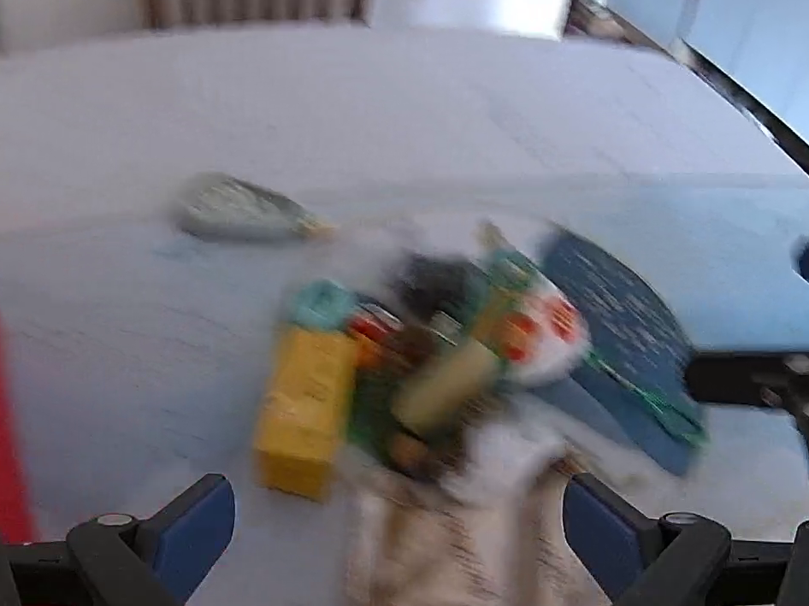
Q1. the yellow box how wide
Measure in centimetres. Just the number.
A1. 3.6

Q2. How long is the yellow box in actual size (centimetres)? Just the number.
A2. 7.4

